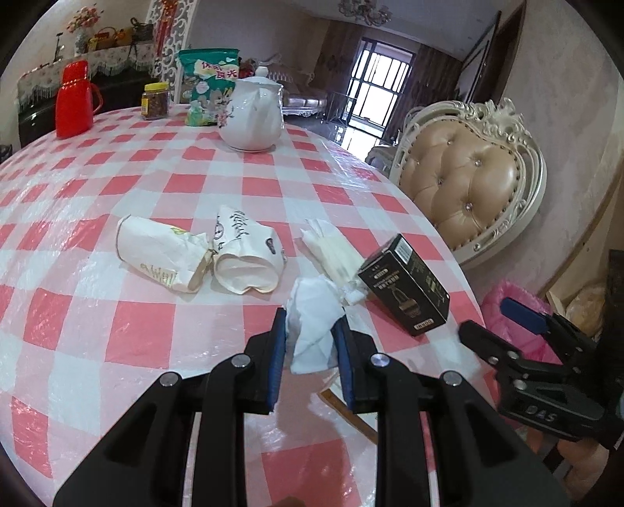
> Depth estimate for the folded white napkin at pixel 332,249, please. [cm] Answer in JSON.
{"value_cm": 23.0}
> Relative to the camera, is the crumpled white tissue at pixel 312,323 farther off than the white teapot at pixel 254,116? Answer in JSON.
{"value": false}
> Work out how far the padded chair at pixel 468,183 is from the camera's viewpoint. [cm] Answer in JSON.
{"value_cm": 50.3}
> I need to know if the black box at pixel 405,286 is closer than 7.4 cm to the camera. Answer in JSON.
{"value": false}
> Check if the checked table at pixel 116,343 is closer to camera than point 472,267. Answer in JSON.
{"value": true}
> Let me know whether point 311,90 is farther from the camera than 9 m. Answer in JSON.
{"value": false}
